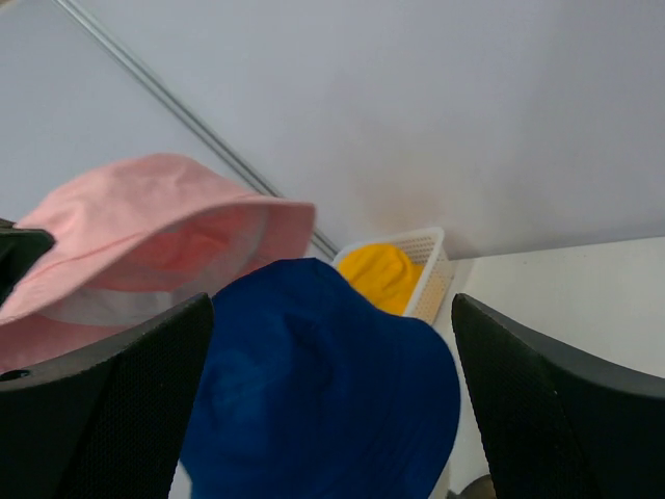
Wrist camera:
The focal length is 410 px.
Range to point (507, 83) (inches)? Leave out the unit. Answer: 20.7
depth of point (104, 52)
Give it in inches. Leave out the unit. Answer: 32.9
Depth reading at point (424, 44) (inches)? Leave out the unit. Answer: 21.1
